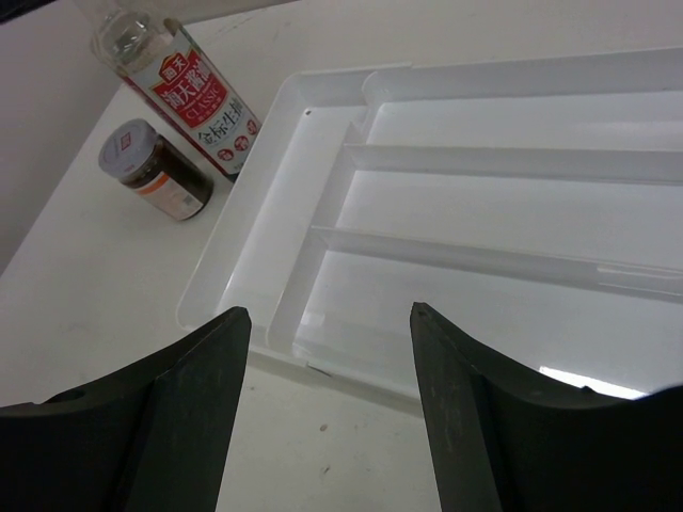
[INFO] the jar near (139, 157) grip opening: 2.2 inches
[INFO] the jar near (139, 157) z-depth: 14.9 inches
